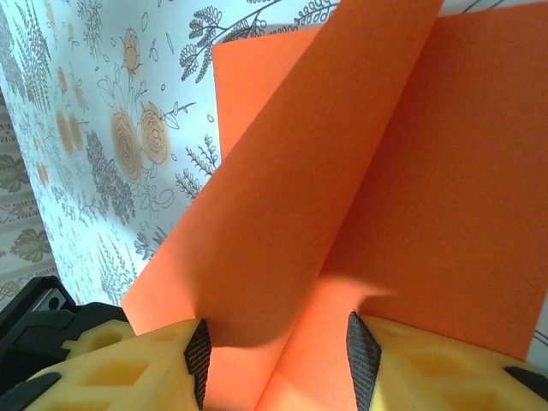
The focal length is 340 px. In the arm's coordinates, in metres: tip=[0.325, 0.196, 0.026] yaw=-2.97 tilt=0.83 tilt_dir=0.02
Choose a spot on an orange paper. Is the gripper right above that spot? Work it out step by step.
Orange paper: pixel (438, 252)
Where the gripper would land: (280, 332)
Error right in the picture ≈ 0.033 m
Error up in the picture ≈ 0.032 m
Picture right, in the arm's axes = (cos(yaw), sin(yaw)) = (cos(-2.97), sin(-2.97)) = (-0.985, -0.171)
Picture up, in the arm's axes = (-sin(yaw), cos(yaw)) = (0.171, -0.985)
Move = error right × picture right + error up × picture up = 0.033 × (-0.985, -0.171) + 0.032 × (0.171, -0.985) = (-0.027, -0.037) m
Target = tip + move = (0.325, 0.196) + (-0.027, -0.037) = (0.298, 0.159) m
Length of the move = √((-0.027)² + (-0.037)²) = 0.046 m
Lined up (within 0.02 m)? 0.046 ≥ 0.02, so no
